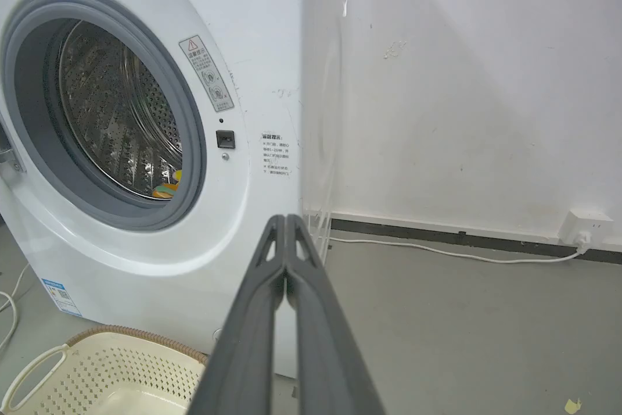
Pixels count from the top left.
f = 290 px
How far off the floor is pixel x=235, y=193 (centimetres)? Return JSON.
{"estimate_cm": 40.8}
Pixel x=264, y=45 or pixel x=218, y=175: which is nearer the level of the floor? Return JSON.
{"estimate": "pixel x=218, y=175"}
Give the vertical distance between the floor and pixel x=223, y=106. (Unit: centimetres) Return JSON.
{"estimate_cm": 51.8}
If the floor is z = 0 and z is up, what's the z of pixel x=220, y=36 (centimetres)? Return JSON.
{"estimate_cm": 58.6}
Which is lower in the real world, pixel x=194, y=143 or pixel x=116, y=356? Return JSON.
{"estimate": "pixel x=116, y=356"}
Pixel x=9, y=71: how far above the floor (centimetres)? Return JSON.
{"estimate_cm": 56.6}
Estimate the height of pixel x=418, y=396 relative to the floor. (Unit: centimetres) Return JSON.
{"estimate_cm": 0.0}
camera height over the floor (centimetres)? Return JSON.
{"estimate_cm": 58.9}
